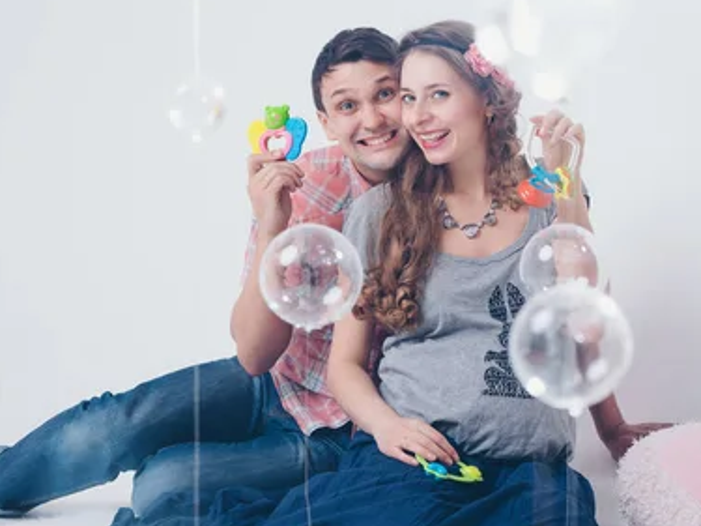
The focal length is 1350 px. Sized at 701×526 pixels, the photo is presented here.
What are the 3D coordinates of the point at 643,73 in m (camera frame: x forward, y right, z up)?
(2.11, 0.46, 0.30)

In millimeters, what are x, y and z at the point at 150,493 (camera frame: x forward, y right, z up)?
(1850, -272, -313)

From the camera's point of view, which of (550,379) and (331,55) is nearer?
(550,379)

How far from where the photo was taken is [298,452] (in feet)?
6.18

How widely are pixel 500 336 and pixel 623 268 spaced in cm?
48

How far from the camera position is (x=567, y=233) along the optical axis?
1.62m

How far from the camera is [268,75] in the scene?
2.19m

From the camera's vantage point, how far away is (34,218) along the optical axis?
230 cm

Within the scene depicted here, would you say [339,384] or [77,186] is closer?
[339,384]

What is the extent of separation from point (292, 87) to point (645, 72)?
0.56 m

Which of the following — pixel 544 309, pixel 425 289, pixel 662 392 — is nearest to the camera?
pixel 544 309

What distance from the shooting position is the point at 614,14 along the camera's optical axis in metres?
1.78

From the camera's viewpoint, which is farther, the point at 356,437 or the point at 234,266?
the point at 234,266

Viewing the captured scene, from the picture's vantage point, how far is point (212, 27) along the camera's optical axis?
2.22m

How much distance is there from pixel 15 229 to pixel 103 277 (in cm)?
18

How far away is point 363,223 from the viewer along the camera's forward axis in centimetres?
183

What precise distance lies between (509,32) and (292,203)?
0.41m

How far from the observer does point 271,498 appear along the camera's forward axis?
1.76 metres

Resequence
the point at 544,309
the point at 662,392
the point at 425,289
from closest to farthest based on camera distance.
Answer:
the point at 544,309 < the point at 425,289 < the point at 662,392

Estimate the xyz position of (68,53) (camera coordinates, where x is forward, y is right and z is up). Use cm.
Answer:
(231, -47, 35)

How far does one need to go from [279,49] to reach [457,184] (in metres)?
0.50

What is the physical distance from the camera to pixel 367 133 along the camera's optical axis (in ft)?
6.02

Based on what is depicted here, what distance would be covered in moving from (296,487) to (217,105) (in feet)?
1.66
